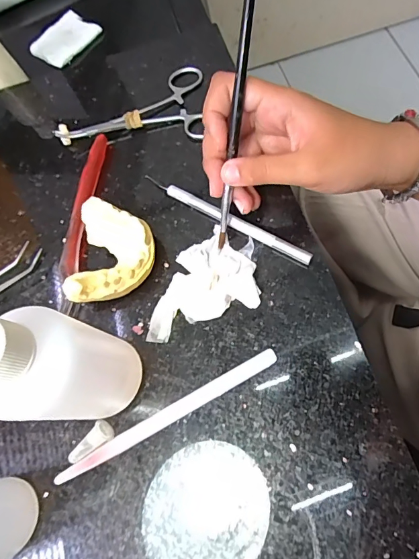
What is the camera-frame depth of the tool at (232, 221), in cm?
27.8
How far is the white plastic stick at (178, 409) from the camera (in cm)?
23.2
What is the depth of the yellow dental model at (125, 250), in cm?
26.2
